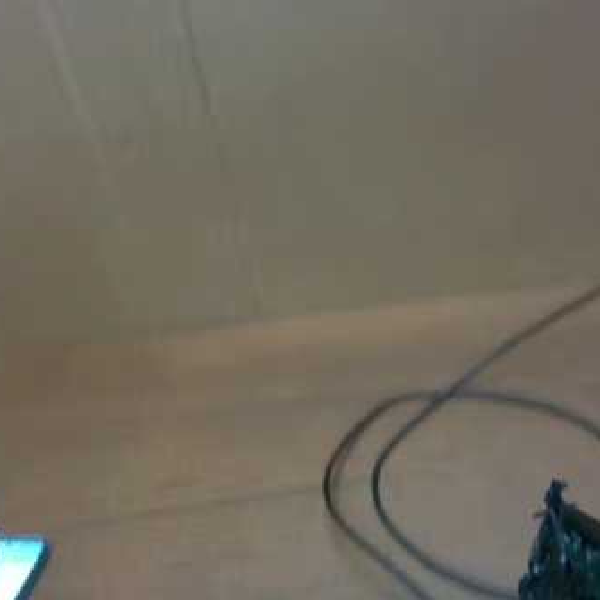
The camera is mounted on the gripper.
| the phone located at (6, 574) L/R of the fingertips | left |
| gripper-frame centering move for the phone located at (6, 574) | 0.198 m to the left / 0.296 m down |
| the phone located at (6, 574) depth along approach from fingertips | 0.254 m |
